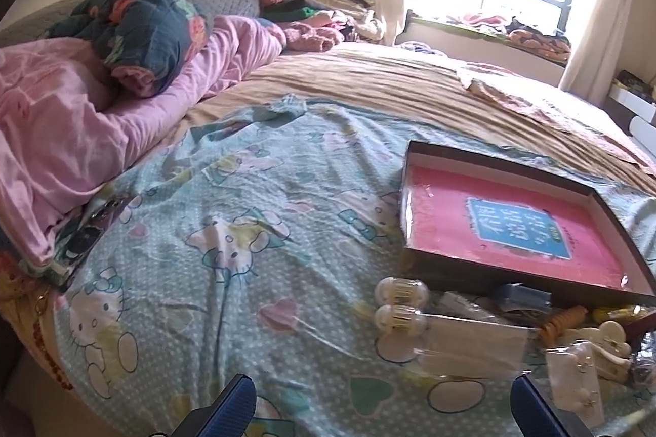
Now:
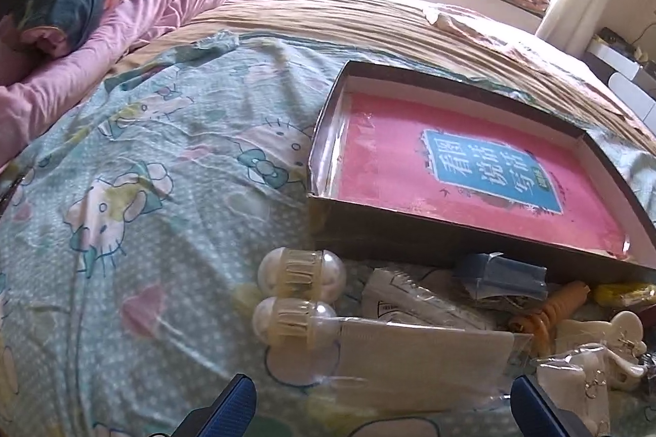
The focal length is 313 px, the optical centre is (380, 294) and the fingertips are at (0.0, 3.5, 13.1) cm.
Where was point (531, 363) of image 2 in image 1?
[542, 352]
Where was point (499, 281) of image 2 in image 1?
[519, 301]
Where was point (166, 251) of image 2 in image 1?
[296, 276]
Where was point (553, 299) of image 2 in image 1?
[558, 315]
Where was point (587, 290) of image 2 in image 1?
[585, 311]
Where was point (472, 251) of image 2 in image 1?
[502, 283]
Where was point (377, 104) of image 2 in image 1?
[432, 176]
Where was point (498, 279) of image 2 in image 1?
[519, 299]
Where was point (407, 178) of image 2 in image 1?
[457, 236]
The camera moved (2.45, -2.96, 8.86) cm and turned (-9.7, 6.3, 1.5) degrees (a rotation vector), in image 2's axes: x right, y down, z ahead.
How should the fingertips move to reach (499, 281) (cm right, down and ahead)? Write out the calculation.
In image 1: (519, 301)
Lens distortion: small
Corrected for the turn = (519, 301) rotated by (9.7, -6.3, -1.5) degrees = (480, 245)
Shift in y = 245 - 281 = -36 px
Pixels from centre = 245 - 294 = -49 px
Depth = (focal length * move down - pixels from centre * move ahead) / shift = (313 * (-2.96) - (-49) * 8.86) / (-36) = (-926.48 - (-434.14)) / (-36) = -492.34 / (-36) = 13.7 cm
Right of the camera ≈ 5.5 cm
Down from the camera ≈ -0.6 cm
Offset = (right, down, depth) - fingertips = (5.5, -0.6, 13.7) - (0.0, 3.5, 13.1) = (5.5, -4.1, 0.6) cm
If I closed now, would that point be between the fingertips? no
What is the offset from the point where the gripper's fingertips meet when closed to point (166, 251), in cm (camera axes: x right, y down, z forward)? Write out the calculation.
In image 1: (296, 276)
Lens distortion: too large to triangulate
Depth ≈ 14.6 cm
Right of the camera ≈ -12.1 cm
Down from the camera ≈ -2.4 cm
Offset = (right, down, depth) - fingertips = (-12.1, -2.4, 14.6) - (0.0, 3.5, 13.1) = (-12.1, -5.9, 1.5) cm
If I closed now, would that point be between the fingertips? no
